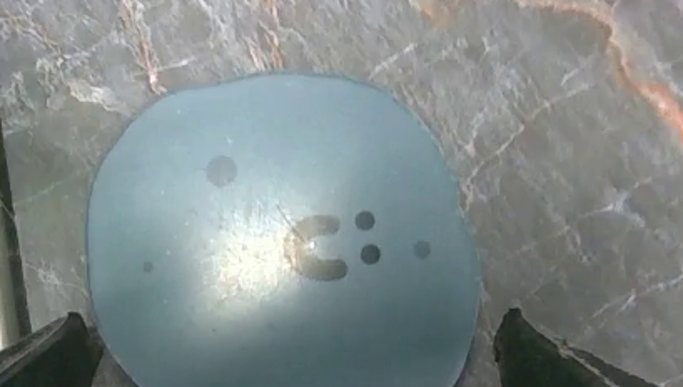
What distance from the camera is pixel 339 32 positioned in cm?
17.2

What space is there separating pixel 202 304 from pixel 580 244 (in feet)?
0.277

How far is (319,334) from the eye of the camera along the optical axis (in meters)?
0.154

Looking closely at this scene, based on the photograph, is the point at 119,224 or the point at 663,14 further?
the point at 663,14

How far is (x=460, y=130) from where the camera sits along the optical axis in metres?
0.168

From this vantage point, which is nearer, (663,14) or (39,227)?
(39,227)

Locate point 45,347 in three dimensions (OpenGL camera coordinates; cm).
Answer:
(-5.0, -2.6, -11.8)

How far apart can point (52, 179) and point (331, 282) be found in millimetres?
66

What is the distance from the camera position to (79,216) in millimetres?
157

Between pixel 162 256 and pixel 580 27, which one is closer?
pixel 162 256

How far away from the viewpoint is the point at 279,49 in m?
0.170

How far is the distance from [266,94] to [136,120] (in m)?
0.030

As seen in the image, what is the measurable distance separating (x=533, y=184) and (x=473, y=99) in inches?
0.94

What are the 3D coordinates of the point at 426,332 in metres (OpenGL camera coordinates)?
(0.018, -0.030, -0.156)

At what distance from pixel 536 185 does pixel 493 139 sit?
0.047 feet

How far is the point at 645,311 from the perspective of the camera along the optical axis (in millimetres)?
160

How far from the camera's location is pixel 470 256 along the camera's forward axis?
161 millimetres

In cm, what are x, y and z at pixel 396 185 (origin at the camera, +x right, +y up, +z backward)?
(1.2, 0.1, -16.4)

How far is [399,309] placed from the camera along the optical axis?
15.7cm

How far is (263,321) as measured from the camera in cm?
15.4

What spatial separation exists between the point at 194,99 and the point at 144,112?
0.012 m
